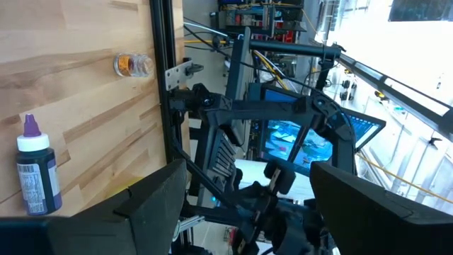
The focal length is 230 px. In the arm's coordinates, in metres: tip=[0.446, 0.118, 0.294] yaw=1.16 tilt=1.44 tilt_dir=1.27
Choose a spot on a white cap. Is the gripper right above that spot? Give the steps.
White cap: at (33, 144)
Going straight down, the gripper lands: left of the image
Error right in the image ≈ 0.109 m
Error up in the image ≈ -0.031 m
Image right, in the arm's axes = (cos(yaw), sin(yaw)) = (cos(1.16), sin(1.16)) = (0.399, 0.917)
Image up, in the arm's axes = (-sin(yaw), cos(yaw)) = (-0.917, 0.399)
Move = error right × image right + error up × image up = 0.109 × (0.399, 0.917) + (-0.031) × (-0.917, 0.399) = (0.072, 0.088) m
Target = tip + move = (0.446, 0.118) + (0.072, 0.088) = (0.518, 0.206) m
Length of the move = √(0.072² + 0.088²) = 0.114 m
Lined up (within 0.02 m)? 0.114 ≥ 0.02, so no
